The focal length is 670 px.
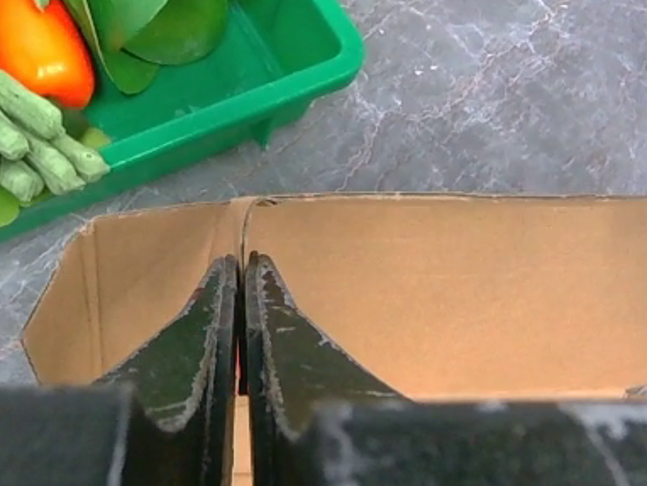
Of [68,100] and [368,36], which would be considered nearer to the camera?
[68,100]

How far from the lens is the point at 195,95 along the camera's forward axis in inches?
13.29

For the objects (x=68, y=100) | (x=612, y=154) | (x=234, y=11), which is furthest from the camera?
(x=612, y=154)

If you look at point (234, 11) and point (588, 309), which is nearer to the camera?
point (588, 309)

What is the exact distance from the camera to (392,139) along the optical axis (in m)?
0.36

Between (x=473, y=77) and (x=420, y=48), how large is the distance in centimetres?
3.4

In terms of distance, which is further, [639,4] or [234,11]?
[639,4]

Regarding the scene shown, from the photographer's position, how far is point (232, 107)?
0.898 ft

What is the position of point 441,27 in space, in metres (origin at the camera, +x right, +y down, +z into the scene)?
(0.070, -0.128, 0.396)

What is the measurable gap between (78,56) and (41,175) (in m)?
0.09

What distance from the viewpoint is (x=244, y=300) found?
122 mm

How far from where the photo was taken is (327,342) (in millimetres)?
98

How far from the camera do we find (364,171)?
13.77 inches

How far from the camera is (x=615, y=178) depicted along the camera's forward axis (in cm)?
38.7

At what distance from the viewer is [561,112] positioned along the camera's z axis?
0.40 metres

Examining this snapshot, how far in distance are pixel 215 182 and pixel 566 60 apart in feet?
0.76

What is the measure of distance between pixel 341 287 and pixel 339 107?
19.4cm

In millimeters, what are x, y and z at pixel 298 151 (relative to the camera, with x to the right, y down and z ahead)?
(-13, -48, 345)

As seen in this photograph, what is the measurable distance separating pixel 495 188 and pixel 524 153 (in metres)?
0.03

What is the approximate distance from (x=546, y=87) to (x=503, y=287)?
0.23m

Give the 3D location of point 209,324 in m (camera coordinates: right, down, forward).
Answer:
(-0.018, 0.013, 0.103)

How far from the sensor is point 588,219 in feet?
0.63

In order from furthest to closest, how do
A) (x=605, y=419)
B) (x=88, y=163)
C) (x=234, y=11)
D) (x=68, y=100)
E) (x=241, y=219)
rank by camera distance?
(x=234, y=11), (x=68, y=100), (x=88, y=163), (x=241, y=219), (x=605, y=419)
